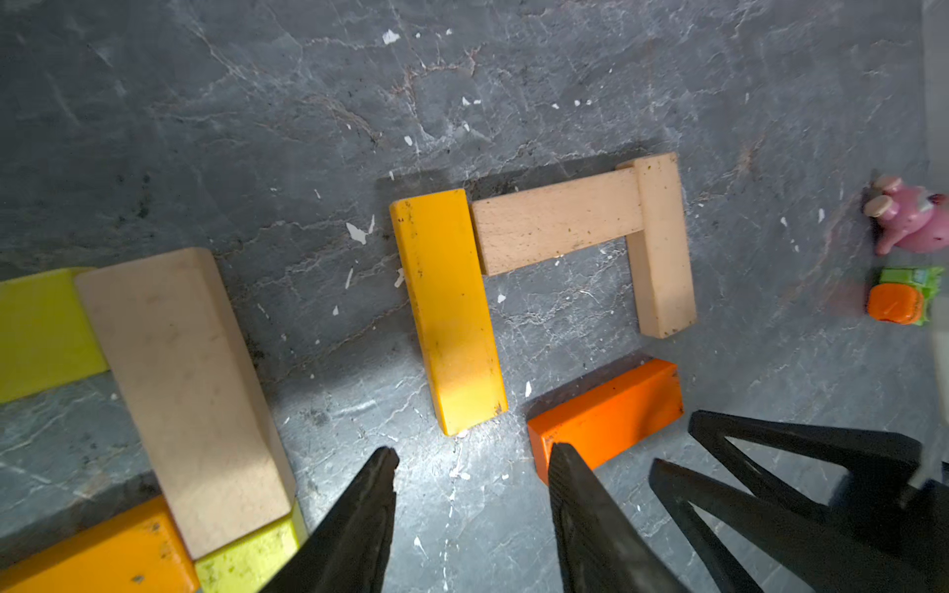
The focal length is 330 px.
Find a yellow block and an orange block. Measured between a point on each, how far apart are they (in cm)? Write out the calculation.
Yellow block: pixel (430, 219), depth ≈ 12.7 cm
Orange block: pixel (604, 421), depth ≈ 16.1 cm
Difference in the image plane ≈ 11.8 cm
Depth difference = 16.1 - 12.7 = 3.4 cm
Straight-line distance = √(difference in the image plane² + depth difference²) = √(11.8² + 3.4²) = 12.3 cm
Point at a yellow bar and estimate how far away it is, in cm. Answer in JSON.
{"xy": [235, 569], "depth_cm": 10.9}
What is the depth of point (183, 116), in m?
0.111
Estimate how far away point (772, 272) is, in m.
0.230
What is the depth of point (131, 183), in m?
0.107
